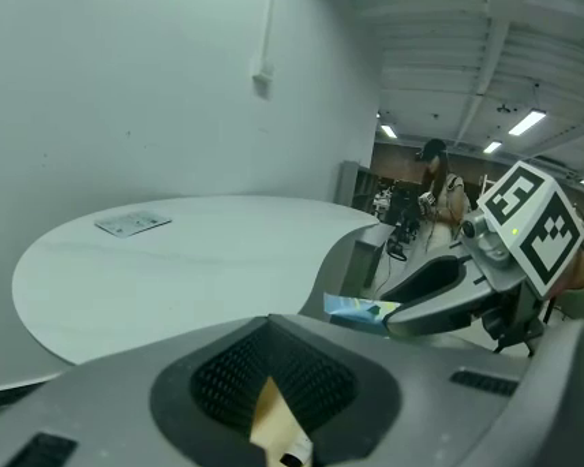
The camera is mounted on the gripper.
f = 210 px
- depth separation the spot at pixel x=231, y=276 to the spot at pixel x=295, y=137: 824 millimetres.
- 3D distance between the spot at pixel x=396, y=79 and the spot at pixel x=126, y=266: 4028 millimetres.
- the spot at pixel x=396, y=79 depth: 2694 millimetres.
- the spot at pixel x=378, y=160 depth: 6041 millimetres.
